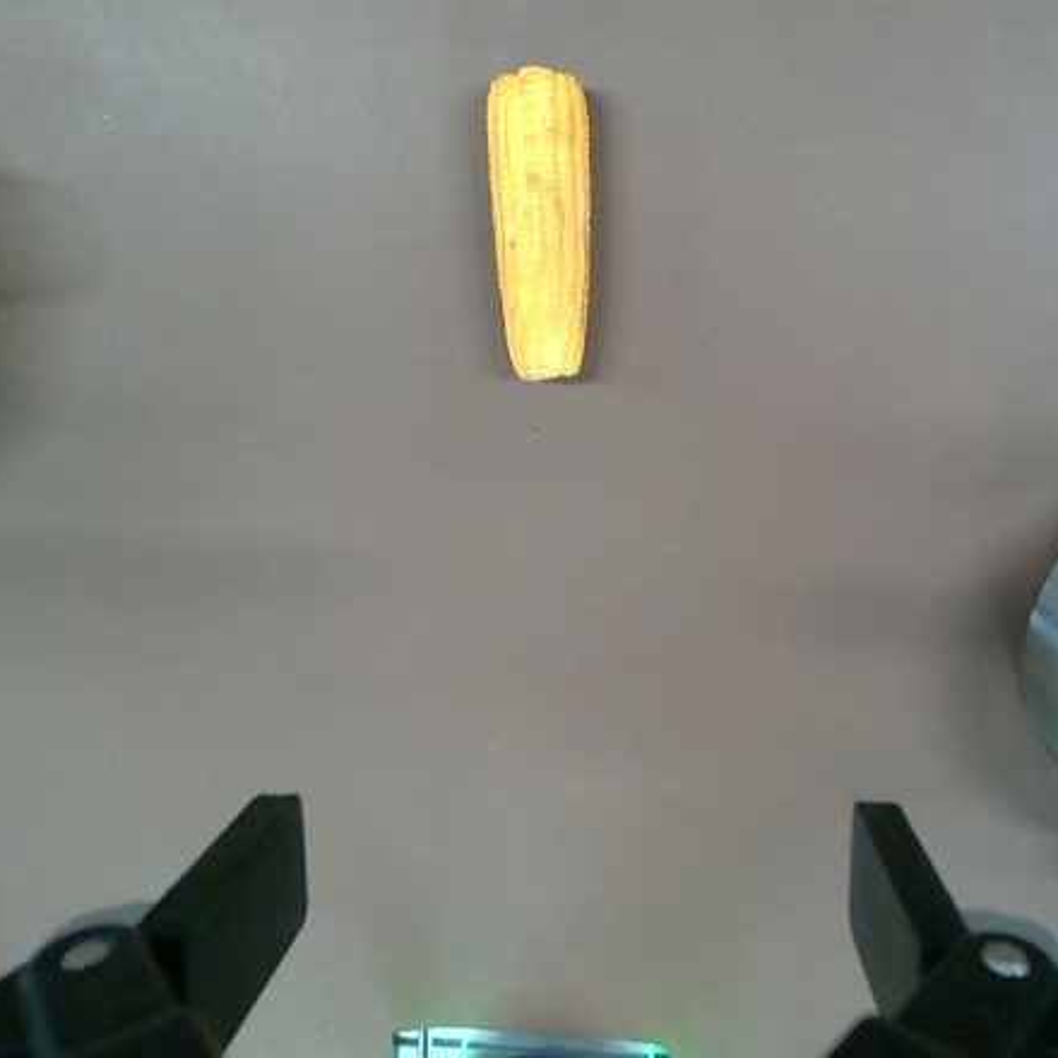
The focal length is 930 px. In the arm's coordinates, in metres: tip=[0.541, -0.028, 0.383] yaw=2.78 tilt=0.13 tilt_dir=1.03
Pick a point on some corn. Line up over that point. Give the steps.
Corn: pixel (537, 109)
Where the gripper would land: (637, 425)
Gap right in the image ≈ -0.045 m
Gap up in the image ≈ 0.165 m
Image right, in the arm's axes = (cos(yaw), sin(yaw)) = (cos(2.78), sin(2.78)) = (-0.935, 0.354)
Image up, in the arm's axes = (-sin(yaw), cos(yaw)) = (-0.354, -0.935)
Move = gap right × image right + gap up × image up = -0.045 × (-0.935, 0.354) + 0.165 × (-0.354, -0.935) = (-0.016, -0.170) m
Target = tip + move = (0.541, -0.028) + (-0.016, -0.170) = (0.525, -0.198) m
Length of the move = √((-0.016)² + (-0.170)²) = 0.171 m
Already lined up (within 0.02 m)? 0.171 ≥ 0.02, so no
